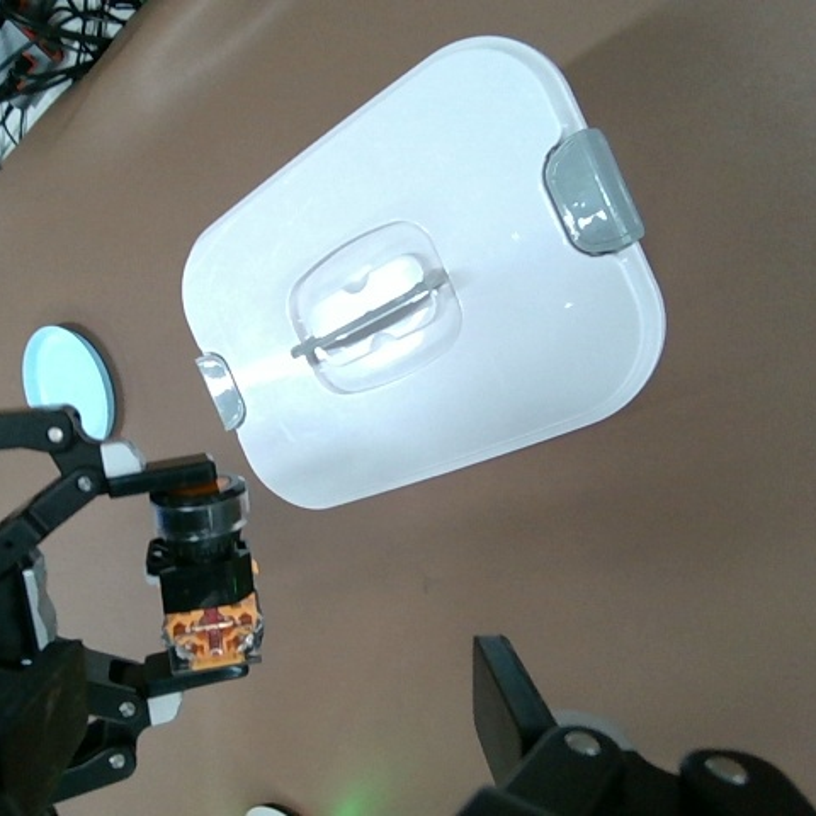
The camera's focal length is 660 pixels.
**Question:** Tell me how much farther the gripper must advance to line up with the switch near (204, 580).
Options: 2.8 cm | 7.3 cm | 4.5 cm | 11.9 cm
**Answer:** 7.3 cm

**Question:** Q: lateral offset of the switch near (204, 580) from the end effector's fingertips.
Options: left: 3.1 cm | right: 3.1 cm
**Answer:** left: 3.1 cm

